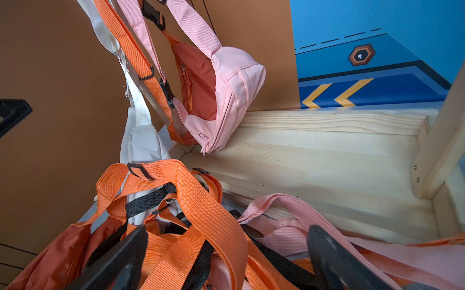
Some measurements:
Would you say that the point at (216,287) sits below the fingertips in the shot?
yes
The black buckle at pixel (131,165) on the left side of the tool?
yes
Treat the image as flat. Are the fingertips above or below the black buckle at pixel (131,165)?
below
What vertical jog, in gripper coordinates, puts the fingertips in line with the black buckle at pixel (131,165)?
down: 6.0 centimeters
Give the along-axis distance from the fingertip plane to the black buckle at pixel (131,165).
15.3 centimeters
